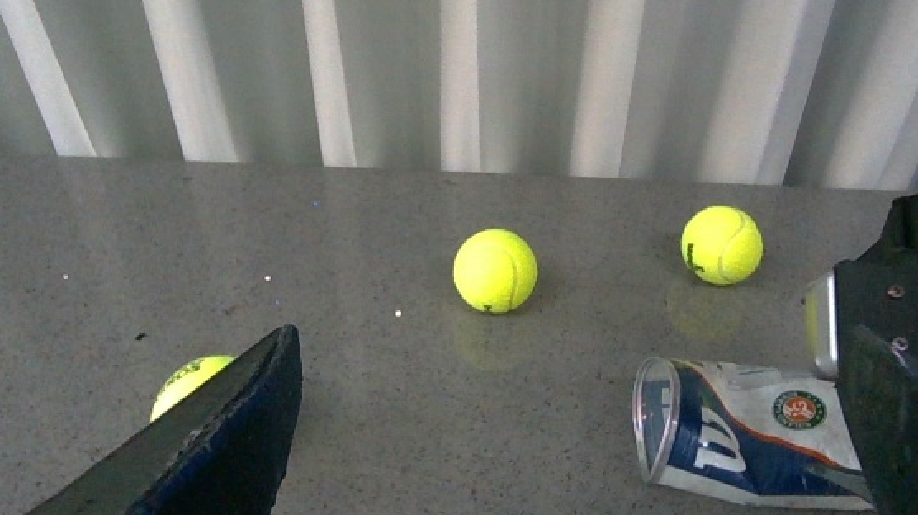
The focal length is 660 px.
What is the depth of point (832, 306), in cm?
23.3
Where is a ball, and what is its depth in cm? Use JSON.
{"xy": [496, 268], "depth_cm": 51.1}
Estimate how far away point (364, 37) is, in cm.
67.6
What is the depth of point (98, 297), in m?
0.54
